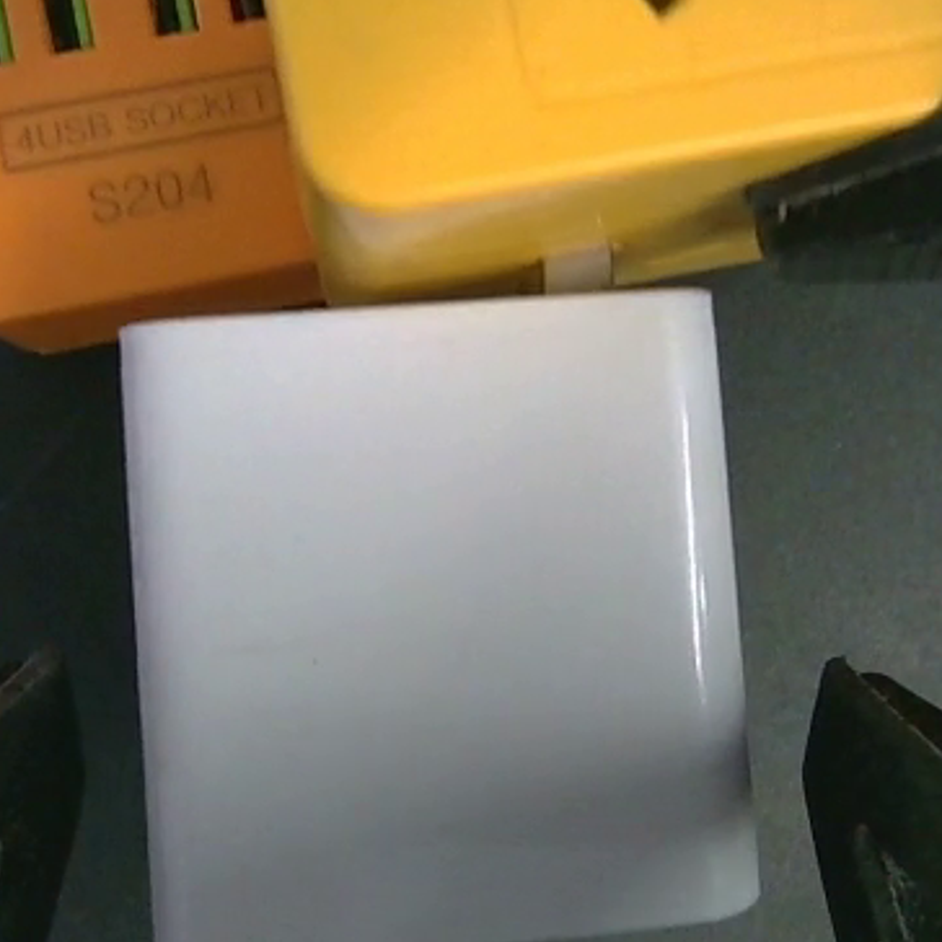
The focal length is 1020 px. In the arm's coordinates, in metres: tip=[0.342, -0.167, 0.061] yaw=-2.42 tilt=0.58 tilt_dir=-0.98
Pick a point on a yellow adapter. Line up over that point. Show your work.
Yellow adapter: at (549, 55)
Spot straight below the gripper: (446, 726)
Offset right in the image ~ 0.003 m
Offset up in the image ~ 0.049 m
Image right, in the arm's axes = (cos(yaw), sin(yaw)) = (cos(-2.42), sin(-2.42)) = (-0.751, -0.661)
Image up, in the arm's axes = (-sin(yaw), cos(yaw)) = (0.661, -0.751)
Move = offset right * image right + offset up * image up = 0.003 * (-0.751, -0.661) + 0.049 * (0.661, -0.751) = (0.030, -0.039) m
New position = tip + move = (0.342, -0.167) + (0.030, -0.039) = (0.372, -0.206) m
Distance to move = sqrt(0.030**2 + (-0.039)**2) = 0.049 m
Lined up before the move (within 0.02 m)? 0.049 >= 0.02, so no
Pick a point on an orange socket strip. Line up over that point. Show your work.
Orange socket strip: at (71, 94)
Spot straight below the gripper: (446, 726)
Offset right in the image ~ -0.039 m
Offset up in the image ~ 0.063 m
Image right, in the arm's axes = (cos(yaw), sin(yaw)) = (cos(-2.42), sin(-2.42)) = (-0.751, -0.661)
Image up, in the arm's axes = (-sin(yaw), cos(yaw)) = (0.661, -0.751)
Move = offset right * image right + offset up * image up = -0.039 * (-0.751, -0.661) + 0.063 * (0.661, -0.751) = (0.071, -0.022) m
New position = tip + move = (0.342, -0.167) + (0.071, -0.022) = (0.413, -0.189) m
Distance to move = sqrt(0.071**2 + (-0.022)**2) = 0.074 m
Lined up before the move (within 0.02 m)? 0.074 >= 0.02, so no
